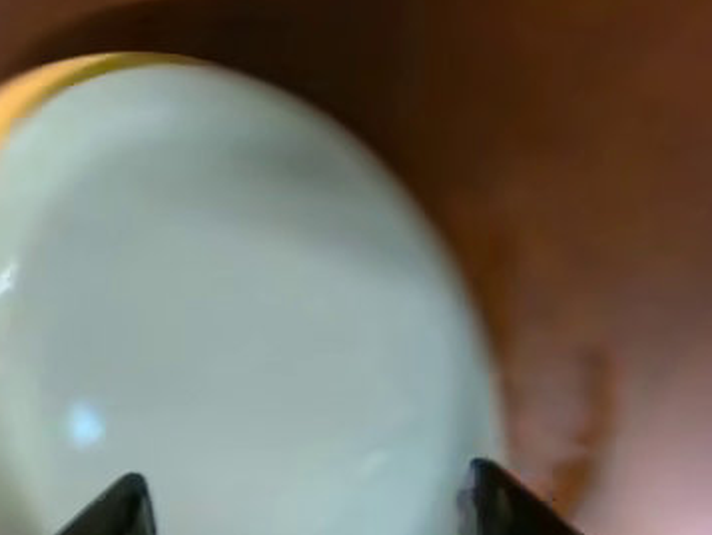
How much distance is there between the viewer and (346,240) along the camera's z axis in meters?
0.189

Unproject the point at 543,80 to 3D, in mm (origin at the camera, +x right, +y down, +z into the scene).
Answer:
(47, -47, 171)

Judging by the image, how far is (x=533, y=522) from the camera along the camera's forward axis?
0.075 m

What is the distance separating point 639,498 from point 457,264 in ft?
0.257

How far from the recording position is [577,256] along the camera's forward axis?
0.574ft

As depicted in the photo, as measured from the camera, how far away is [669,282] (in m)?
0.170

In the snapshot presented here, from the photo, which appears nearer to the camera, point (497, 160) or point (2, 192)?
point (497, 160)

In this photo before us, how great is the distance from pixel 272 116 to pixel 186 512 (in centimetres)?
13.6

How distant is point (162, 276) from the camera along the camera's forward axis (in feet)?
0.678

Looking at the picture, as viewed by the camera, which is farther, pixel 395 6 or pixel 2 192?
pixel 2 192

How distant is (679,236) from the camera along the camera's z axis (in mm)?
168

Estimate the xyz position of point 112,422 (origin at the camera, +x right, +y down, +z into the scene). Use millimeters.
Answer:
(-86, 55, 221)

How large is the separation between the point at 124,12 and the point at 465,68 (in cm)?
10.8

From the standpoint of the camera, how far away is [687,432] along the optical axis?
173mm

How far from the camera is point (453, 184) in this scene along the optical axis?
18.0 centimetres

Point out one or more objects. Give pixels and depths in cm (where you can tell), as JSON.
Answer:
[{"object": "mint-green plate", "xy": [220, 328], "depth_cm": 20.4}, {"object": "wet ring", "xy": [577, 406]}]

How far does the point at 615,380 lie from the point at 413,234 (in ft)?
0.214
